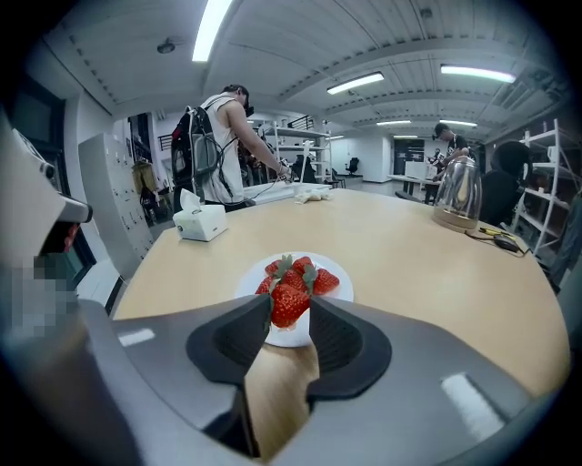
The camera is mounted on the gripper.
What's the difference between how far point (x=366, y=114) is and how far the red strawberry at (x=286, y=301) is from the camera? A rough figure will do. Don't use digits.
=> Three hundred forty-two centimetres.
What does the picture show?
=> A gripper reaches toward strawberries on a white plate on a wooden table, with people standing in a large workspace behind it.
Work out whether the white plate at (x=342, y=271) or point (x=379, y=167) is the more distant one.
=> Point (x=379, y=167).
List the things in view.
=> Gripper, strawberries, plate, table, tissue box, kettle, people, backpack, shelves, lights
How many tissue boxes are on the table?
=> There is one tissue box on the table.
